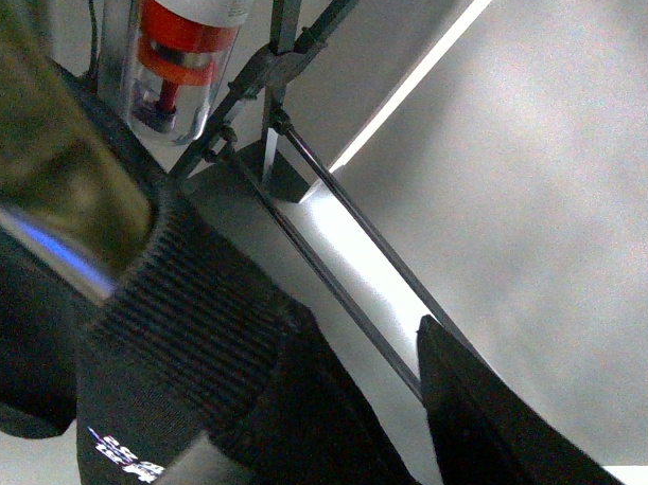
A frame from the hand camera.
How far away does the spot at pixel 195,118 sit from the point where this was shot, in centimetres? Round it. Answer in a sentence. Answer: Relative to the camera, the spot at pixel 195,118 sits at a depth of 49 cm.
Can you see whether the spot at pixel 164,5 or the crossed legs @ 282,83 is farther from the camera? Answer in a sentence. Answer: In terms of distance to the camera, between the spot at pixel 164,5 and the crossed legs @ 282,83 the larger belongs to the crossed legs @ 282,83.
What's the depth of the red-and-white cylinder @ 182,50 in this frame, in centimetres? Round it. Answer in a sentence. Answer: Looking through the camera, the red-and-white cylinder @ 182,50 is about 38 cm away.
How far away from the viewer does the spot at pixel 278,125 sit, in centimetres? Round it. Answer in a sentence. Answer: From where the picture was taken, the spot at pixel 278,125 is about 95 cm away.
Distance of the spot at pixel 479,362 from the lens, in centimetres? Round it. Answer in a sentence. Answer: By my estimate, the spot at pixel 479,362 is 8 cm from the camera.
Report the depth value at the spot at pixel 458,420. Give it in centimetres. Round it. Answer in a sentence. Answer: The distance between the lens and the spot at pixel 458,420 is 8 cm.
